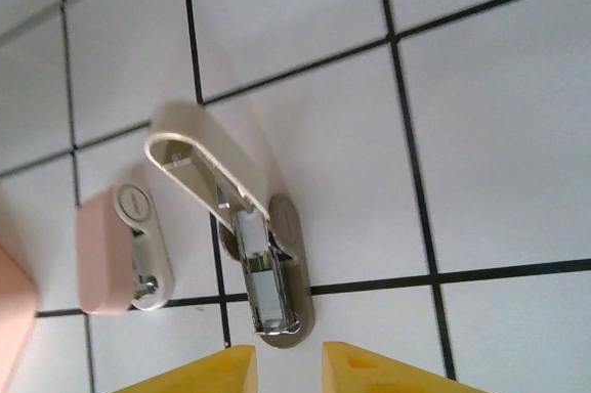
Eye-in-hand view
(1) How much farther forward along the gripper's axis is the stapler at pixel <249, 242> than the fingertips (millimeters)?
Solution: 81 mm along the approach axis.
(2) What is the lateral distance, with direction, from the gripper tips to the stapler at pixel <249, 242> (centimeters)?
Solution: Something like 1.5 cm left.
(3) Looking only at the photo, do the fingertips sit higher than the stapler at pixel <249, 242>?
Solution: No.
